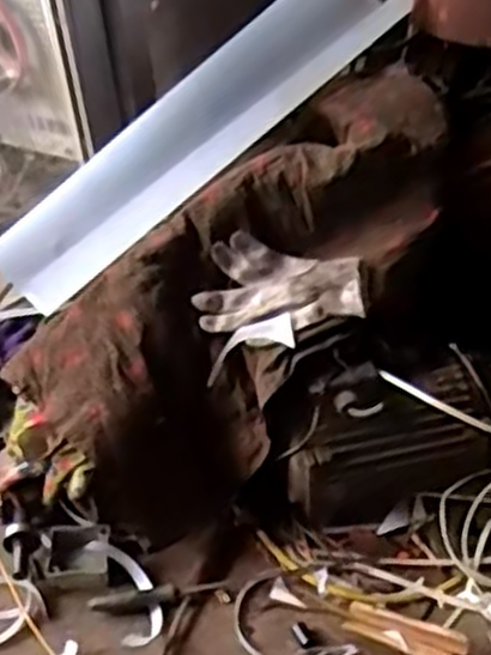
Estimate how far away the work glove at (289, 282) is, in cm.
104.2
